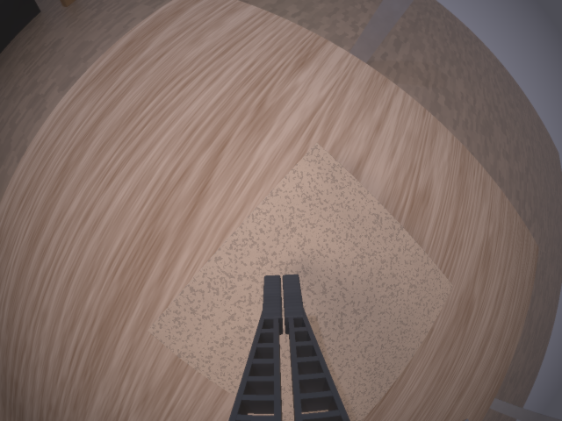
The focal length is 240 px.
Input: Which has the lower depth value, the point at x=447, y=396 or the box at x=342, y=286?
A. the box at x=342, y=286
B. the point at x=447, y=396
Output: A
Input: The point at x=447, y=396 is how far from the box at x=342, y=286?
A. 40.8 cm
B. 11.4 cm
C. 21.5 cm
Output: A
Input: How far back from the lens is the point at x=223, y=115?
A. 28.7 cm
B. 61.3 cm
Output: A
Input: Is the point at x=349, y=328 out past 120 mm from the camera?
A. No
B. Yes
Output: B
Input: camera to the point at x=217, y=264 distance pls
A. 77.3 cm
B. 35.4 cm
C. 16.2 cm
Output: C
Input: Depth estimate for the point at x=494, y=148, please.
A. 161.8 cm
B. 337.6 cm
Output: A
